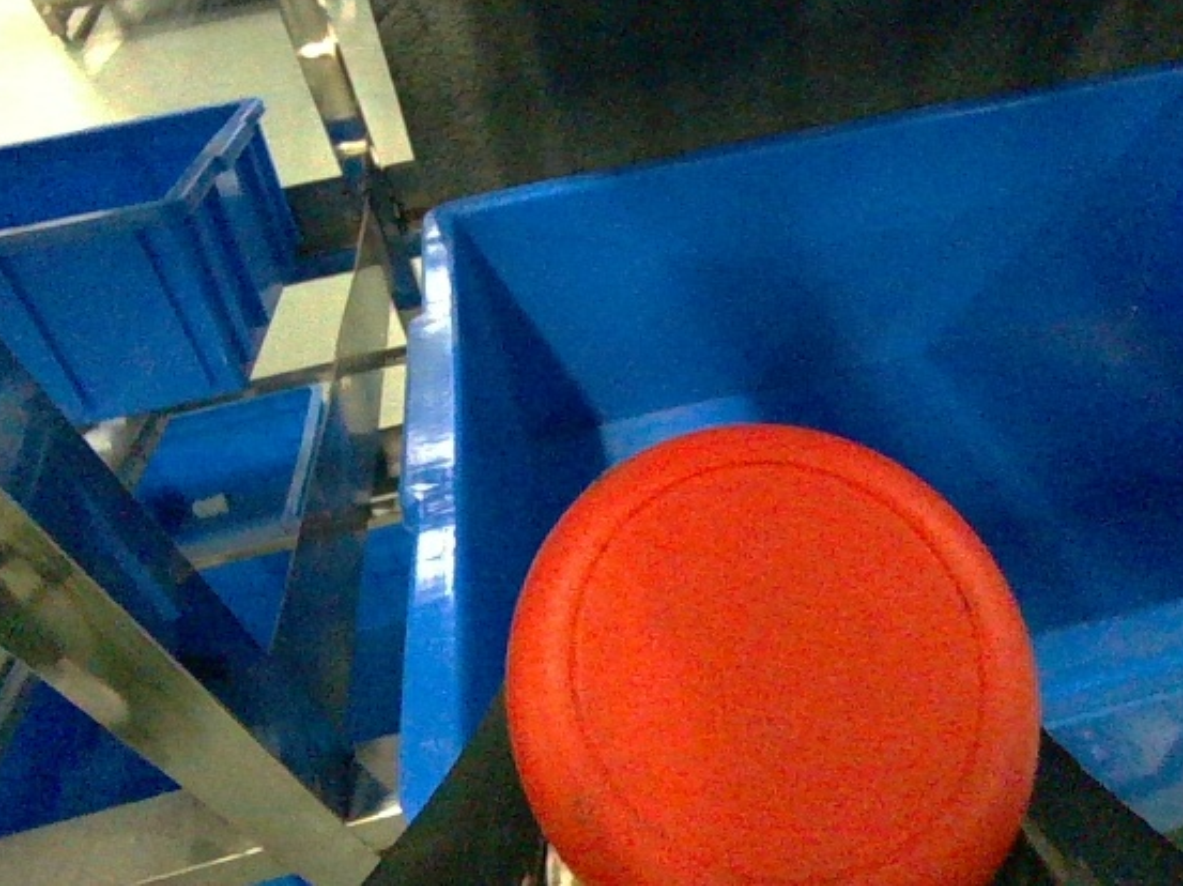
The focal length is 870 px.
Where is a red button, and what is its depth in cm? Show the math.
Pixel: (773, 662)
Endpoints: (508, 654), (1032, 654)
Apparent span = 1032 - 508 = 524 px
Physical span: about 4.1 cm
Depth = focal length * physical span / apparent span = 870 * 4.1 / 524 = 6.8 cm
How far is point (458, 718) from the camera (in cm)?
22.3
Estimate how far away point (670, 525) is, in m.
0.07
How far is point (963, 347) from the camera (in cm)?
57.2
